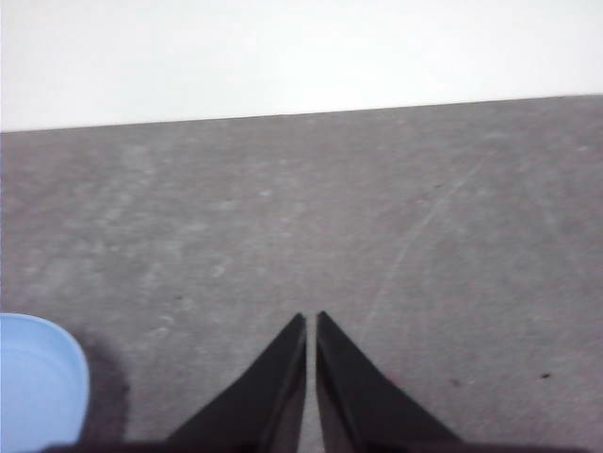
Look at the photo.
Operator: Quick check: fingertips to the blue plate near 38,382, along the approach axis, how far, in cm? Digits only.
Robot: 10.4
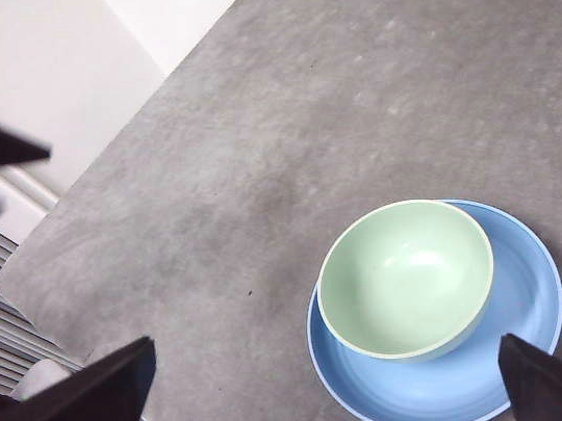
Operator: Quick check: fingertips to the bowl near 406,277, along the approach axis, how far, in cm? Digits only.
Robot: 26.5
